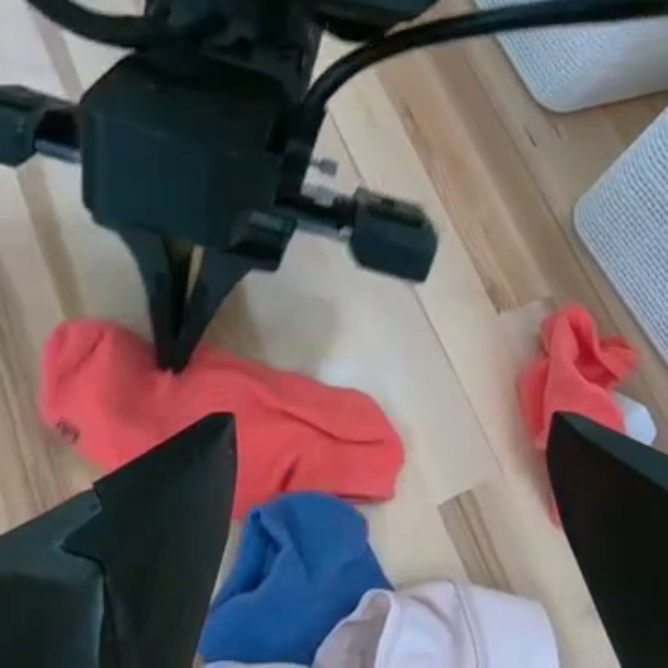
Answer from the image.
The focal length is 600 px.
How far ahead of the fingertips is the pale pink garment near (446, 628), measured along the gripper's pointing direction, in cm? Approx. 10.3 cm.
gripper has to go left to reach the pale pink garment near (446, 628)? Reply YES or NO. NO
wrist view, how much up or down to line the jaws with the pale pink garment near (446, 628), in cm? A correction of 15.4 cm down.
